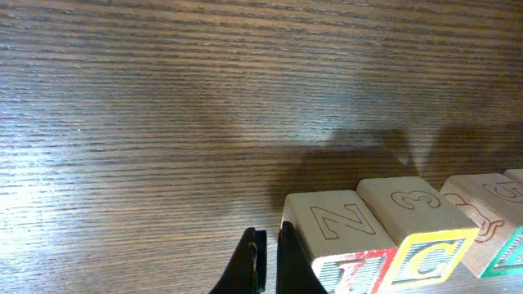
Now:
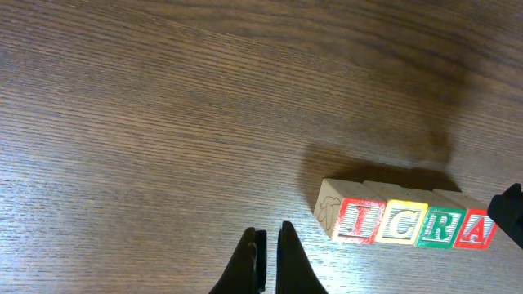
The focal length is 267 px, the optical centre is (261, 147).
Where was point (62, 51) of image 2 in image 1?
out of view
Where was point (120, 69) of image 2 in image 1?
out of view
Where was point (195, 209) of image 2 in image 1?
[98, 264]
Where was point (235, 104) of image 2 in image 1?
[93, 88]
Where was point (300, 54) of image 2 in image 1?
out of view
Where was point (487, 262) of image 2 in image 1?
out of view
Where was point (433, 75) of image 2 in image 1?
out of view
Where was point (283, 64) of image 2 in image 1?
out of view
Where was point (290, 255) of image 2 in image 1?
on the gripper
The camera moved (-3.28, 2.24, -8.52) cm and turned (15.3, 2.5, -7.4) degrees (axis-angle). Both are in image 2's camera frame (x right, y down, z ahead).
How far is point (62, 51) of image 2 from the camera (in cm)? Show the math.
Match in image 1: out of view, so can't triangulate
Depth by eye ≈ 13.5 cm
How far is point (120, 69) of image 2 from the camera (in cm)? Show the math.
Match in image 1: out of view, so can't triangulate
Depth by eye ≈ 14.2 cm
